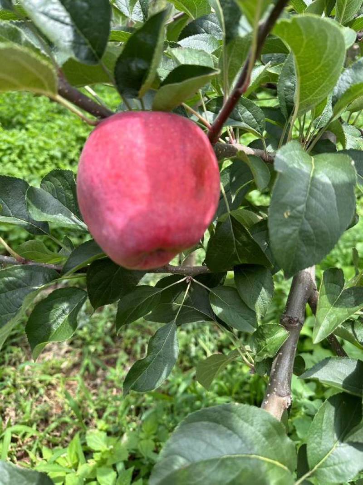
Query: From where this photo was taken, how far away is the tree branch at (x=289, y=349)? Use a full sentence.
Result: From the lens, the tree branch at (x=289, y=349) is about 20.5 inches away.
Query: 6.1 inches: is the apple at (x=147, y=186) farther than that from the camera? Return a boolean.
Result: True
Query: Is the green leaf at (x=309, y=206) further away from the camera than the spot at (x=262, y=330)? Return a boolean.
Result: False
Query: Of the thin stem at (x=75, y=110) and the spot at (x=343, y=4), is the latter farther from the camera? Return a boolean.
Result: True
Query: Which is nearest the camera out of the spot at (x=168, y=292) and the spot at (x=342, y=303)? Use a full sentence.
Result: Between the spot at (x=168, y=292) and the spot at (x=342, y=303), the one that comes first in depth is the spot at (x=342, y=303).
